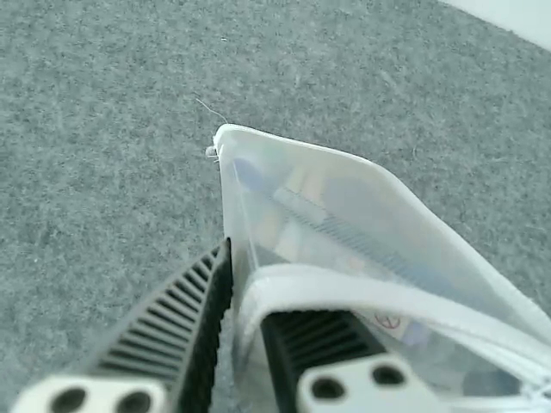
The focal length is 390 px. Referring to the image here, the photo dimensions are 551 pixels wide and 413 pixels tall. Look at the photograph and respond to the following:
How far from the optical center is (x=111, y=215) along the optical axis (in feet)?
0.987

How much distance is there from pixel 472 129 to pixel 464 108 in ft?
0.081

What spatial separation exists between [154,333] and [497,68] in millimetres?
473

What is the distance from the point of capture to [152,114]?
34.0 centimetres

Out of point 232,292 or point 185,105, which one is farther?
point 185,105

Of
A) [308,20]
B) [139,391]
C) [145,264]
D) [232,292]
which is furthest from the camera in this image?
[308,20]

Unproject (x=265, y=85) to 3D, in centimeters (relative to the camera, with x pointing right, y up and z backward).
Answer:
(-0.8, 12.0, -37.3)

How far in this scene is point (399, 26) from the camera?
0.429 metres

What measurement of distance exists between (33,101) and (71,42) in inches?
2.68

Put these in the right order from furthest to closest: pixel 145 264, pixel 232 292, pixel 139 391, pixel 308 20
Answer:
pixel 308 20
pixel 145 264
pixel 232 292
pixel 139 391

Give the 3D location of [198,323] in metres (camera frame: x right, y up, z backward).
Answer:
(-0.018, -0.027, -0.094)

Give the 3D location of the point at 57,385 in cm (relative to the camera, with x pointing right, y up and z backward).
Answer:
(-4.1, -3.3, -7.3)

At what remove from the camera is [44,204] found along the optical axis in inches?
11.59

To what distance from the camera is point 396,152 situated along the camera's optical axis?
1.230 ft

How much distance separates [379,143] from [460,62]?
0.148m

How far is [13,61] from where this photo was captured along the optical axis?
0.327m

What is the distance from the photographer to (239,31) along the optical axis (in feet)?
1.275

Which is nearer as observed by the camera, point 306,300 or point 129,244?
point 306,300

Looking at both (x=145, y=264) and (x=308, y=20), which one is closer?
(x=145, y=264)

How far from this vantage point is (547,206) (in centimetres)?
37.9

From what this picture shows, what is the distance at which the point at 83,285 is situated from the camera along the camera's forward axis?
280 millimetres

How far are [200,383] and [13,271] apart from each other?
247mm
